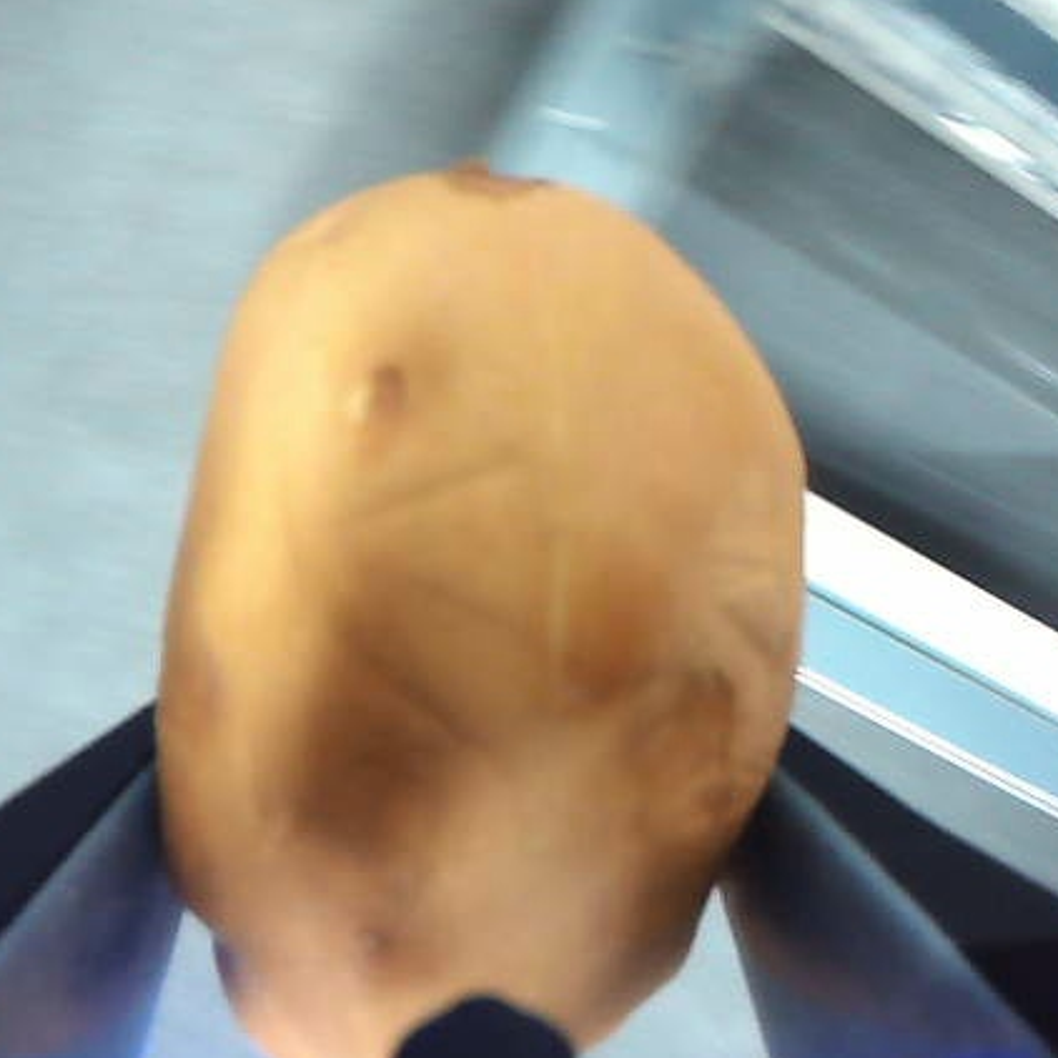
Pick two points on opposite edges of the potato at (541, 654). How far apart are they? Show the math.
Real size ≈ 5.5 cm
Edge pixels: (173, 577), (789, 707)
Apparent size = sqrt((789 - 173)^2 + (707 - 577)^2) = 630 px
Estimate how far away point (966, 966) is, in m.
0.089
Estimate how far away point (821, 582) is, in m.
0.311
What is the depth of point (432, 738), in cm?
8.8
